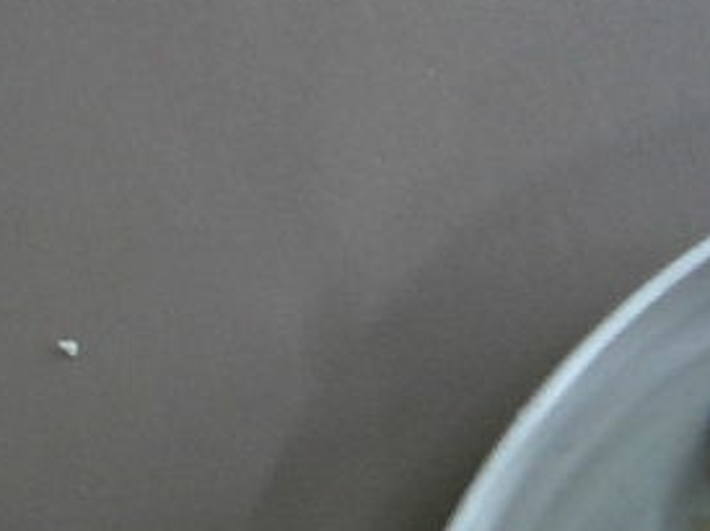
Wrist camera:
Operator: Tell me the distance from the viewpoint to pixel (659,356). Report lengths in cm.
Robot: About 17.1 centimeters.
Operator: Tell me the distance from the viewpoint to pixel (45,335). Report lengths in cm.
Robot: About 16.1 centimeters.
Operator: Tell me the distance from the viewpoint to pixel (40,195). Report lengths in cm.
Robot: About 16.2 centimeters.
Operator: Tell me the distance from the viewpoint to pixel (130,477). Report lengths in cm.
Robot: About 16.2 centimeters.
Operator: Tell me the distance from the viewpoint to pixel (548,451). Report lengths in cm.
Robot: About 16.5 centimeters.
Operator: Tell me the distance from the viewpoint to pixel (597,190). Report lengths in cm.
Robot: About 18.2 centimeters.
